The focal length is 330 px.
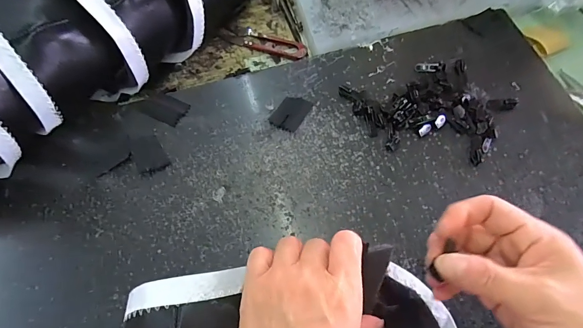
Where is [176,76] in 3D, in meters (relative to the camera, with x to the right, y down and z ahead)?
(-0.133, -0.101, 0.382)

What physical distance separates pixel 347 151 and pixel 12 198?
30.8cm

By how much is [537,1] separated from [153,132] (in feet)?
1.44

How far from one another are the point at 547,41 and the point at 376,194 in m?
0.28

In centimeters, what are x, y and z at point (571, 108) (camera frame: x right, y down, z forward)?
(25.7, -5.1, 30.4)

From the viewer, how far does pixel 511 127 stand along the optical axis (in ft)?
0.99

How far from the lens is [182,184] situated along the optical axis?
298mm

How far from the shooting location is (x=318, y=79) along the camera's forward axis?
1.105 feet

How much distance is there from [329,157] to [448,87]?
0.445 ft

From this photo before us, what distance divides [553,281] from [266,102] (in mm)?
254

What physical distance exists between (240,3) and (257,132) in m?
0.19

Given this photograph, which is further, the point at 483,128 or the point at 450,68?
the point at 450,68

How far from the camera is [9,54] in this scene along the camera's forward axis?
26.1 centimetres

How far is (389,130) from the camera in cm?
30.6

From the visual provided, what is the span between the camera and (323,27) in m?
0.36

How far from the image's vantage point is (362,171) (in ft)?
0.97

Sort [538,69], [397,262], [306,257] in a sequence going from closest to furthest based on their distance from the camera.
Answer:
[306,257]
[397,262]
[538,69]

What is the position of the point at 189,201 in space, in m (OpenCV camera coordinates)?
(-0.089, 0.033, 0.291)

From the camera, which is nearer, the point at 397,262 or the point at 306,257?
the point at 306,257

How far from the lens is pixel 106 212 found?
11.48 inches

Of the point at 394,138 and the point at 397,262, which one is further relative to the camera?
the point at 394,138

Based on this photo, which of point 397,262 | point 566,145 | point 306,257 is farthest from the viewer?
point 566,145

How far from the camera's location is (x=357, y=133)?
310mm
